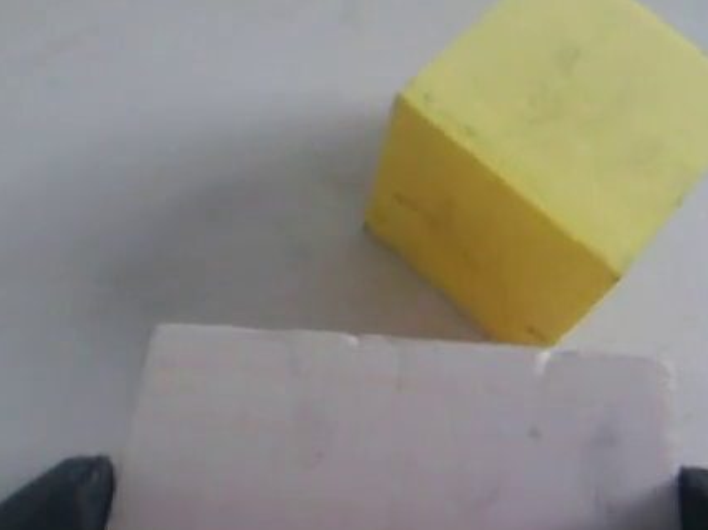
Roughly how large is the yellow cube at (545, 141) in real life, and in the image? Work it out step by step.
True size ≈ 8.0 cm
Opposite edges: (434, 281), (649, 12)
Apparent size = √((649 - 434)² + (281 - 12)²) = 344 px
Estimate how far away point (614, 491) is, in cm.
9.9
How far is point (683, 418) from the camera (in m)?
0.21
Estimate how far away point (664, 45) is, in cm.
18.2
